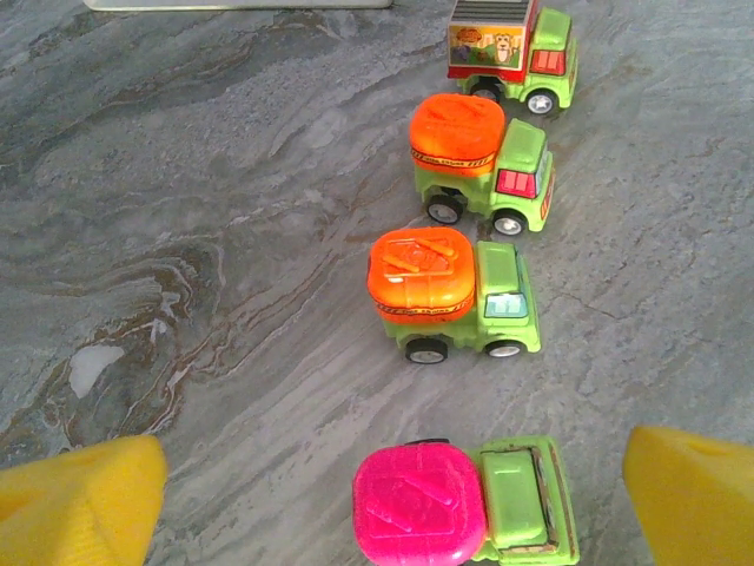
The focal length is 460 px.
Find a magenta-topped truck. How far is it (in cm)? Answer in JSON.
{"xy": [460, 508], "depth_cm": 9.6}
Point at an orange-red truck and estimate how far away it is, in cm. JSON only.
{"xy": [483, 165], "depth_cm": 14.6}
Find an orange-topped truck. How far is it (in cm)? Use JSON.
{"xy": [448, 296], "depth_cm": 12.1}
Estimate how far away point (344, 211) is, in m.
0.181
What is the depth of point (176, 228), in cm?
19.4
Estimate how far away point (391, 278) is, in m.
0.123
